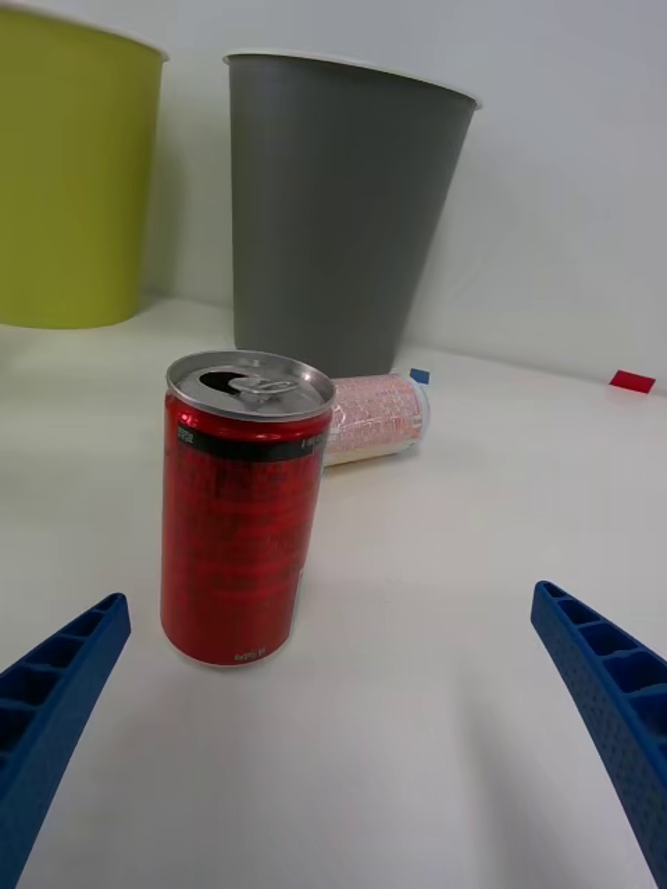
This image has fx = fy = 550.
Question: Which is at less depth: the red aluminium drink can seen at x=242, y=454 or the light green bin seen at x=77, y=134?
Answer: The nearer one is the red aluminium drink can.

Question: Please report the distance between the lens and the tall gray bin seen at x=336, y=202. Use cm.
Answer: I'd say 39.9 centimetres.

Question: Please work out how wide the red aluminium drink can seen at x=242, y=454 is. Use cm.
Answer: Maybe 4.8 centimetres.

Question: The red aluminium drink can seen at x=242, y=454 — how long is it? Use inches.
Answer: Estimated 4.4 inches.

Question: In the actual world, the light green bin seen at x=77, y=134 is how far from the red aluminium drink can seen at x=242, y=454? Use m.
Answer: Estimated: 0.392 metres.

